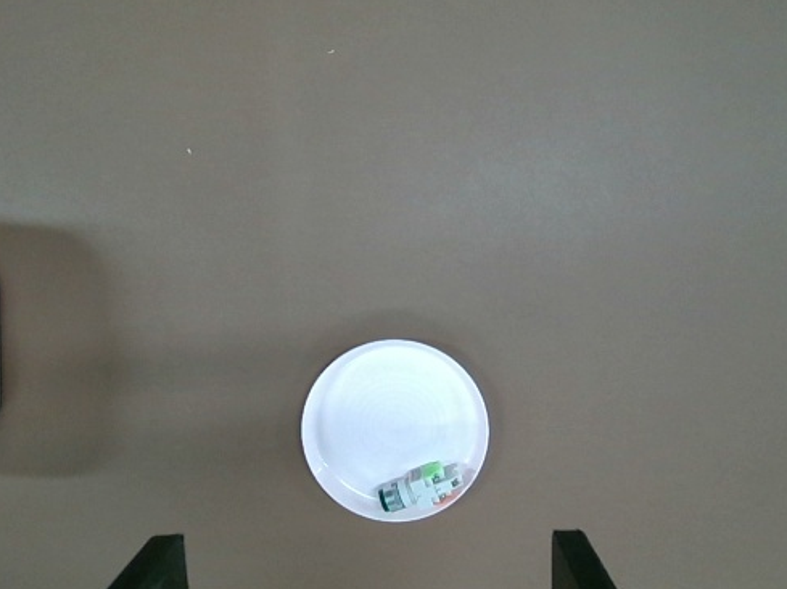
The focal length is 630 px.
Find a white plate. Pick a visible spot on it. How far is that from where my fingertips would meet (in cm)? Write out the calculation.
Where the fingertips would meet: at (369, 544), depth ~ 16.4 cm
White plate: at (395, 407), depth ~ 62.6 cm
Ahead = object depth - fingertip depth = 62.6 - 16.4 = 46.2 cm
Right of the fingertips ~ -0.5 cm
Down from the fingertips ~ 3.0 cm
Straight-line distance = sqrt(ahead**2 + right**2 + down**2) = sqrt(46.2**2 + (-0.5)**2 + 3.0**2) = 46.3 cm
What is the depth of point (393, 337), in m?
0.622
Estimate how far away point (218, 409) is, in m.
0.632
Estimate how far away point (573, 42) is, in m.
0.590
